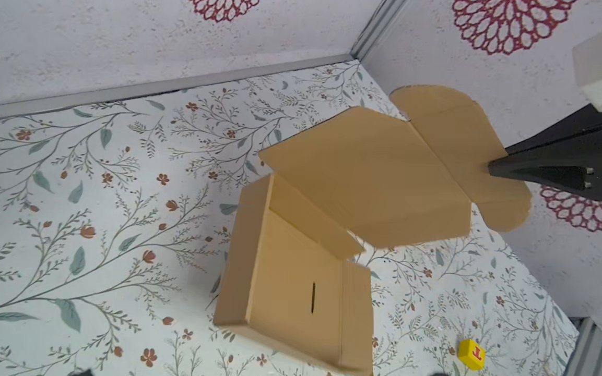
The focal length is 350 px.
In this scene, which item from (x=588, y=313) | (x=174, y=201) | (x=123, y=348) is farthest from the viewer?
(x=588, y=313)

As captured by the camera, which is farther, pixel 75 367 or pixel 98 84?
pixel 98 84

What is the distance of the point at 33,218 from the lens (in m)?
0.353

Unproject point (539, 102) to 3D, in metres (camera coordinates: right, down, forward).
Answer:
(0.456, -0.154, 0.737)

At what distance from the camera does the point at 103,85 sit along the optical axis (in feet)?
1.618

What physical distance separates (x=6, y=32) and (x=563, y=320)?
970 mm

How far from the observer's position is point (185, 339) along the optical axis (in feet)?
1.212

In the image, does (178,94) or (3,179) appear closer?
(3,179)

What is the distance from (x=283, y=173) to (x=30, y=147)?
0.304 meters

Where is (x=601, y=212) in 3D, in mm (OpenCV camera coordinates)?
(562, 44, 729)

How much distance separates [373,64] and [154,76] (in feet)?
1.952

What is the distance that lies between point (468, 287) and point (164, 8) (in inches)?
25.07

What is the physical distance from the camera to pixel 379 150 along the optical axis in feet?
1.028

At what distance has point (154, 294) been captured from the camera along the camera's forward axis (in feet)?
1.234

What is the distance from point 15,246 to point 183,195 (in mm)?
188

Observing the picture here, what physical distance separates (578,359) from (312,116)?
0.634 metres

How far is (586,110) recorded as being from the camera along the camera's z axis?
0.917 feet

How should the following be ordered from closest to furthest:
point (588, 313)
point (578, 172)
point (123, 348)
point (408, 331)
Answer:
point (578, 172)
point (123, 348)
point (408, 331)
point (588, 313)

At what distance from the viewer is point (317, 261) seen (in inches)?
18.59

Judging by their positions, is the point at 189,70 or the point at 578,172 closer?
the point at 578,172

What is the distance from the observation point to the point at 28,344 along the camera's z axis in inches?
11.83

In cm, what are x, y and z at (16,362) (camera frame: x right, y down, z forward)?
(-25.8, 14.9, 29.1)

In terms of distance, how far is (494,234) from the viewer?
0.736m
